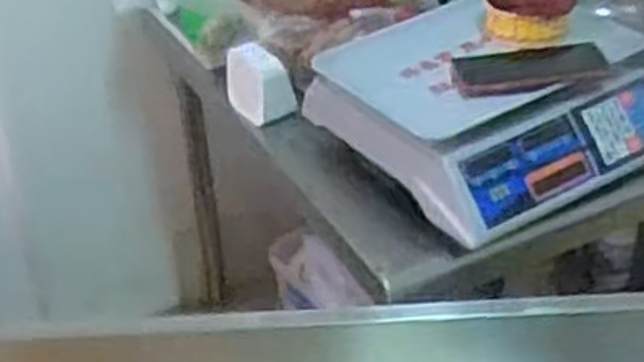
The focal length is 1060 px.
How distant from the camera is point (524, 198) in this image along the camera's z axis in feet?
3.42

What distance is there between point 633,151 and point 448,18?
0.822 feet

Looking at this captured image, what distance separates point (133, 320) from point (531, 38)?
905 millimetres

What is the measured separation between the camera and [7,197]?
159.1 centimetres

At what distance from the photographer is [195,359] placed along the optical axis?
4.030 ft

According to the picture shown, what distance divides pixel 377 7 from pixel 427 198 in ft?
0.89

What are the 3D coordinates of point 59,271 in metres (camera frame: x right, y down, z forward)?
(-0.427, 0.148, 1.697)

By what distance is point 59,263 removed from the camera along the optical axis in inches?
66.48

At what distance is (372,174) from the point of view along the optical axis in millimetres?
1136

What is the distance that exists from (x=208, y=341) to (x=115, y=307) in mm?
552

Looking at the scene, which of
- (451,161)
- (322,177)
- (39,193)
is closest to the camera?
(451,161)

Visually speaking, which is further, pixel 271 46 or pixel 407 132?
pixel 271 46

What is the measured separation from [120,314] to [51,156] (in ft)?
1.06

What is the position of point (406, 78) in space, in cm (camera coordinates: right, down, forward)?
(8.7, -10.6, 110.3)

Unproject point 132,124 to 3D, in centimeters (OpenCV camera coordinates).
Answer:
(-28.0, -8.4, 154.5)

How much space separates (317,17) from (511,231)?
1.132ft

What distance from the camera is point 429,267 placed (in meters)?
1.04

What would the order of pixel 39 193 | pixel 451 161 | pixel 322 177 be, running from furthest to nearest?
pixel 39 193
pixel 322 177
pixel 451 161

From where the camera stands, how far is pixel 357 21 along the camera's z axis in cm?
120.0

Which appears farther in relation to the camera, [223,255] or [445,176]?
[223,255]

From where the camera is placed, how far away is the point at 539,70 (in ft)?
3.66

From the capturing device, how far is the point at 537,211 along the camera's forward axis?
41.17 inches
